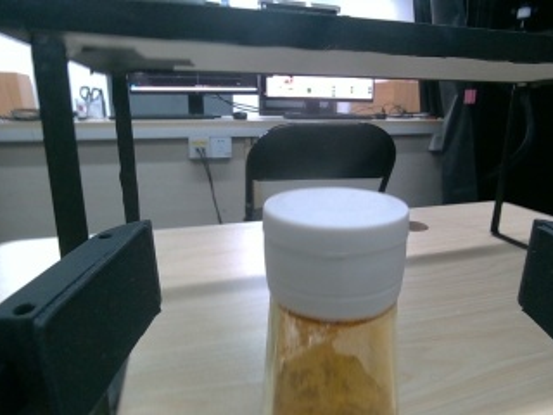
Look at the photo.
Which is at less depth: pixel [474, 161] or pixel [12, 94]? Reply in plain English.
Between pixel [474, 161] and pixel [12, 94], the lens is nearest to pixel [474, 161].

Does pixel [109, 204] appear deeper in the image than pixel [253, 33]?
Yes.

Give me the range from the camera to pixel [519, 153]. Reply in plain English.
Along the camera's viewing axis, pixel [519, 153] is 1.44 m out.

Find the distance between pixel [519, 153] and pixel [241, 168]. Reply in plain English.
Measured in 3D, the distance from pixel [519, 153] to pixel [241, 168] is 1.14 m.

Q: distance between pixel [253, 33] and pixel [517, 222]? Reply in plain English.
distance from pixel [253, 33] to pixel [517, 222] is roughly 0.57 m

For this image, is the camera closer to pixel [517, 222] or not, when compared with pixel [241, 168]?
Yes.

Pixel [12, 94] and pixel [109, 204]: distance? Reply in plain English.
A straight line from pixel [12, 94] to pixel [109, 204] would be 2.29 m long.

